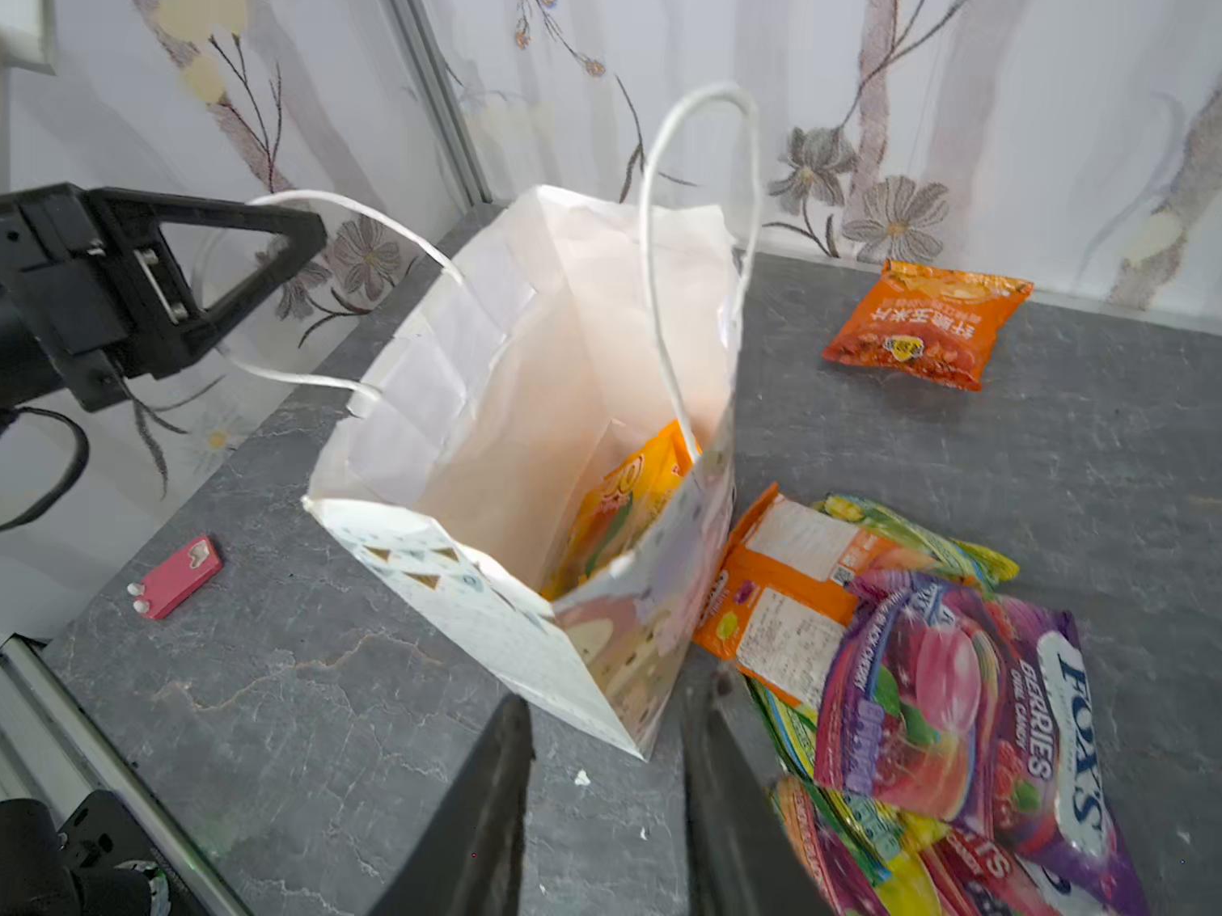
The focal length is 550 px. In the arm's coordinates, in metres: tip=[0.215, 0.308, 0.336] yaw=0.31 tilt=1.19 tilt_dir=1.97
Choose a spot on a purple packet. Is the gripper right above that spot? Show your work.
Purple packet: pixel (955, 715)
Where the gripper would land: (716, 862)
Gap right in the image ≈ 0.133 m
Gap up in the image ≈ 0.047 m
Image right, in the arm's axes = (cos(yaw), sin(yaw)) = (cos(0.31), sin(0.31)) = (0.952, 0.305)
Image up, in the arm's axes = (-sin(yaw), cos(yaw)) = (-0.305, 0.952)
Move = gap right × image right + gap up × image up = 0.133 × (0.952, 0.305) + 0.047 × (-0.305, 0.952) = (0.112, 0.085) m
Goal = tip + move = (0.215, 0.308) + (0.112, 0.085) = (0.327, 0.393) m
Length of the move = √(0.112² + 0.085²) = 0.141 m
Lined up (within 0.02 m)? 0.141 ≥ 0.02, so no
